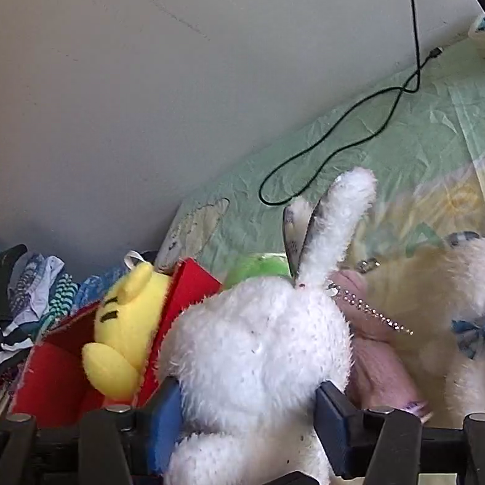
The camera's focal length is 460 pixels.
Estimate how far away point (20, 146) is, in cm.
81.3
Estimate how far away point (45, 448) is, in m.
0.08
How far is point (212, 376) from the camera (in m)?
0.13
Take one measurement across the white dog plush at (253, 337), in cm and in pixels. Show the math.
Physical size: about 5.6 cm
Edges: (172, 326), (350, 350)
Apparent size = sqrt((350 - 172)^2 + (350 - 326)^2) = 180 px
